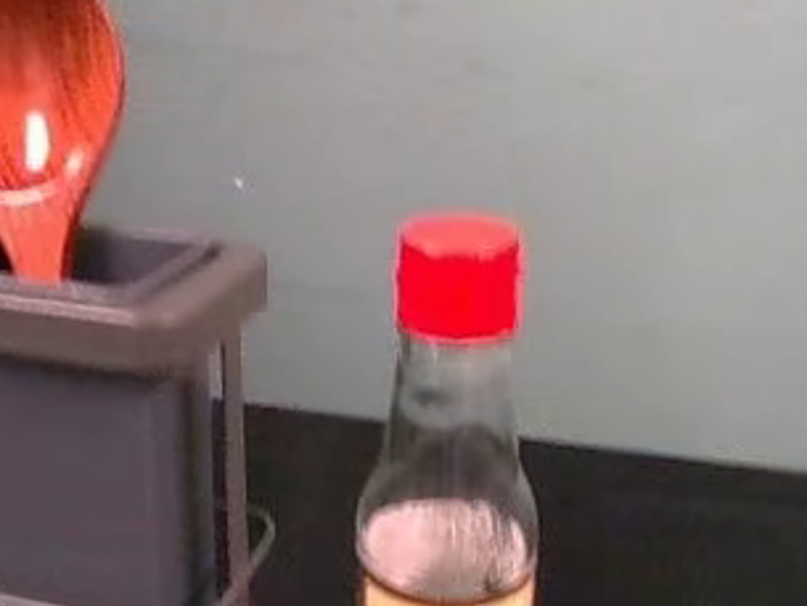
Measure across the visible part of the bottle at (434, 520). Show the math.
Actual span ≈ 4.4 cm
Edge pixels: (358, 520), (535, 522)
Apparent span = √((535 - 358)² + (522 - 520)²) = 177 px
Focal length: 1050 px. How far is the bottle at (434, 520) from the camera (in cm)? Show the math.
Depth = focal length × actual span / apparent span = 1050 × 4.4 / 177 = 26.1 cm
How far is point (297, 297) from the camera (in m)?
0.854
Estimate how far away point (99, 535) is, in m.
0.257
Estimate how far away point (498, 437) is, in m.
0.252
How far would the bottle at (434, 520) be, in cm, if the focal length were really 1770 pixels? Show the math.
Depth = focal length × actual span / apparent span = 1770 × 4.4 / 177 = 44.0 cm
